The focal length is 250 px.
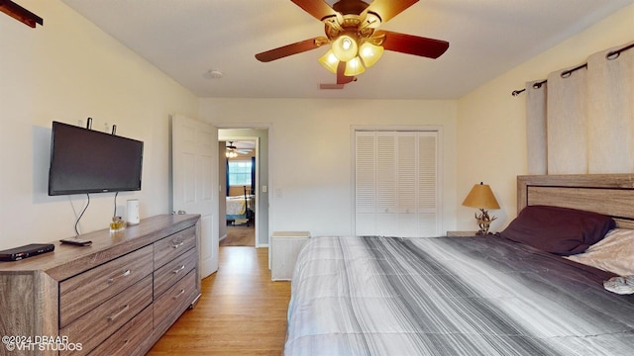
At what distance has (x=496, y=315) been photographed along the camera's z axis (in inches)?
37.8

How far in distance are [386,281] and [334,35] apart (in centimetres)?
143

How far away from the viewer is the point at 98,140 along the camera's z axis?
167cm

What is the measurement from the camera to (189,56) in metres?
2.33

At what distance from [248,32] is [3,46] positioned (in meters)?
1.33

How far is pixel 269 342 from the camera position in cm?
191

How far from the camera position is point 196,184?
3.06 meters

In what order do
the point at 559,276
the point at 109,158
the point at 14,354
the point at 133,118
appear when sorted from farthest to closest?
1. the point at 133,118
2. the point at 109,158
3. the point at 559,276
4. the point at 14,354

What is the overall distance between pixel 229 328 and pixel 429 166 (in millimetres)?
3169

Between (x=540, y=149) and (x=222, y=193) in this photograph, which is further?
(x=222, y=193)

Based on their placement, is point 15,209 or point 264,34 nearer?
point 15,209

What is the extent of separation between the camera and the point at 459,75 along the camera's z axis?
2.76 m

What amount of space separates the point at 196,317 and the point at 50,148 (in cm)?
168

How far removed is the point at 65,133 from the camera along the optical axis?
1434 millimetres

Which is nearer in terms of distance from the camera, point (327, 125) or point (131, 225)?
point (131, 225)

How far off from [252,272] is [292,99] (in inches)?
94.6

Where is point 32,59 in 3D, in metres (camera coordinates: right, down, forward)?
(-1.61, -0.67, 1.42)

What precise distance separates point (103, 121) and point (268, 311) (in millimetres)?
2095

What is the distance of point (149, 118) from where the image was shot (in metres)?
2.46

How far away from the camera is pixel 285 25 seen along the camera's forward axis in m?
1.84

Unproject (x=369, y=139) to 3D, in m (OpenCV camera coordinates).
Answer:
(0.75, -0.55, 3.63)

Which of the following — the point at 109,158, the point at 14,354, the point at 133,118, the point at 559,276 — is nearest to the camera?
the point at 14,354

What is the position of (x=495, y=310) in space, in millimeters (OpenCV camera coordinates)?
(712, 527, 1003)
